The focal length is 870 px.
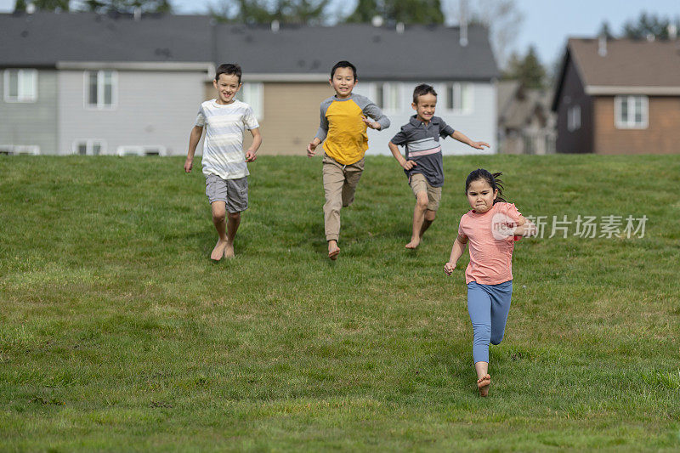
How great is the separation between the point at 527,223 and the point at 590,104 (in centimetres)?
3523

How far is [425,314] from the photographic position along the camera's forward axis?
911 cm

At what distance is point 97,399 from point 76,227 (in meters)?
5.87

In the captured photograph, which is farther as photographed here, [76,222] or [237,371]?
[76,222]

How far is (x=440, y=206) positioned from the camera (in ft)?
46.0

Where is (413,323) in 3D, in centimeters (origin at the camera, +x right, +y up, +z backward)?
(75, -99, -888)

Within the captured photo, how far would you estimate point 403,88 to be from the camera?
37031 mm

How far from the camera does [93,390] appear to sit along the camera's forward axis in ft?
22.2

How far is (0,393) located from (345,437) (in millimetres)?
2897

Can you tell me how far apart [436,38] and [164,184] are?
27.1m

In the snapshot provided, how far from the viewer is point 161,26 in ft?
124

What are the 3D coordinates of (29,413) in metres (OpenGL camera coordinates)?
(-2.14, -1.29, -6.00)

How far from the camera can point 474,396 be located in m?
6.78

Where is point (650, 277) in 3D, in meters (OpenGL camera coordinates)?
(3.75, -0.62, -10.49)

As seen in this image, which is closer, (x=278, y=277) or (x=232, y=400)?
(x=232, y=400)

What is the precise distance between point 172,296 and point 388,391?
351 centimetres

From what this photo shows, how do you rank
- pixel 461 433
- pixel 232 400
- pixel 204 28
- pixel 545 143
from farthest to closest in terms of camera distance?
pixel 545 143
pixel 204 28
pixel 232 400
pixel 461 433

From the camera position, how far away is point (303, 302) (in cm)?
940

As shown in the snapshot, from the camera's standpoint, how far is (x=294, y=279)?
402 inches

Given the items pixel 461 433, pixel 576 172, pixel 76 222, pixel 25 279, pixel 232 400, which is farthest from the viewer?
pixel 576 172

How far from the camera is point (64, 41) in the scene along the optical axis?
119ft

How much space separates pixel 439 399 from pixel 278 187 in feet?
28.6

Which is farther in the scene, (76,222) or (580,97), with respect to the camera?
(580,97)
